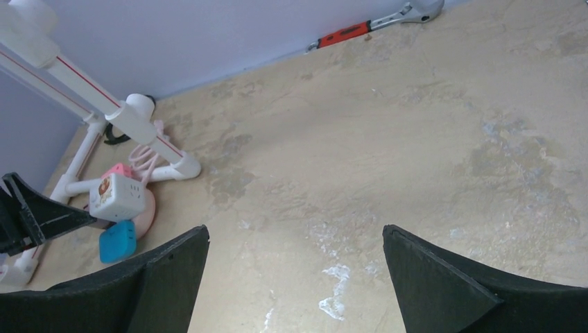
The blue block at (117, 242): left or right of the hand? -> left
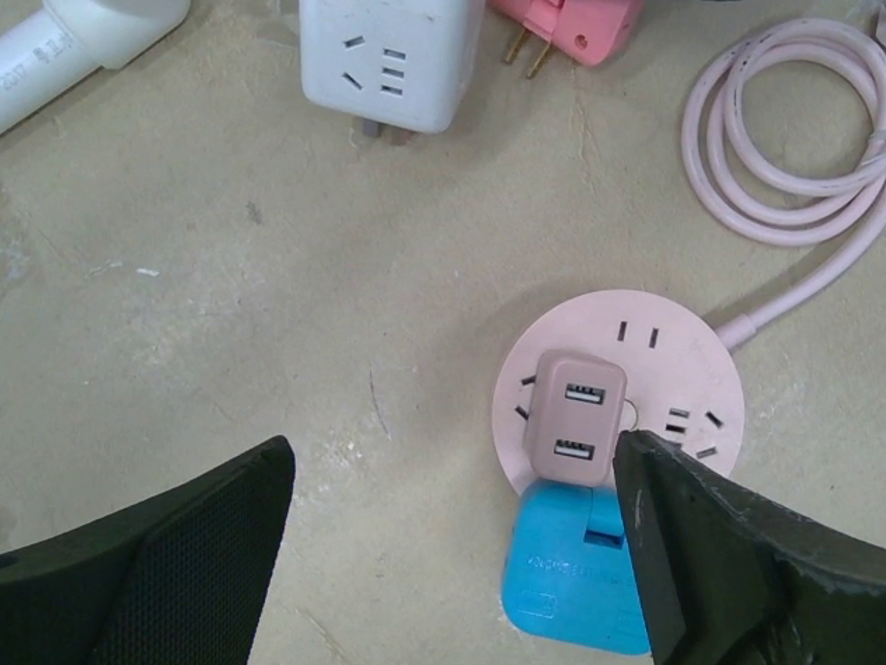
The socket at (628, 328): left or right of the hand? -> right
